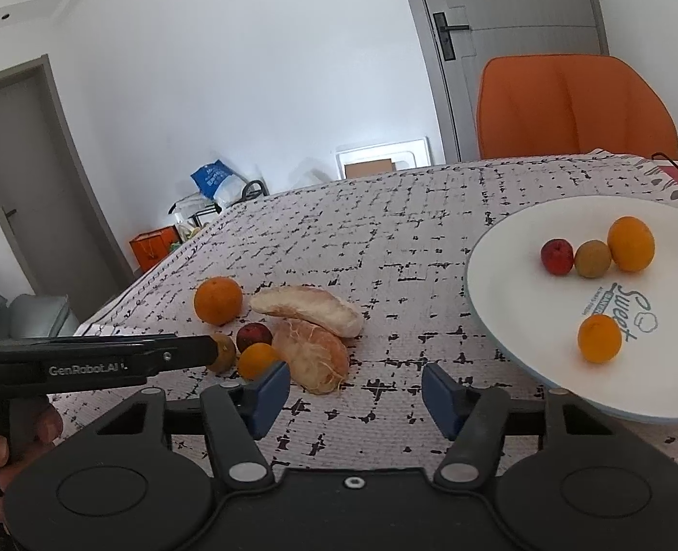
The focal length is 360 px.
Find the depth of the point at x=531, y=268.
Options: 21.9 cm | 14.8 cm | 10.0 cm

21.9 cm

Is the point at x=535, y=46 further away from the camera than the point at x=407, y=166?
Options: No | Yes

No

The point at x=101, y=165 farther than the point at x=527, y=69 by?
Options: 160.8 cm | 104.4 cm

160.8 cm

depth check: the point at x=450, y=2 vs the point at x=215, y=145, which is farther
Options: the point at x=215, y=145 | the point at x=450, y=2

the point at x=215, y=145

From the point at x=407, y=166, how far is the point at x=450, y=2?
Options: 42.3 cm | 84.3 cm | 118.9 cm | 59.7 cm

84.3 cm

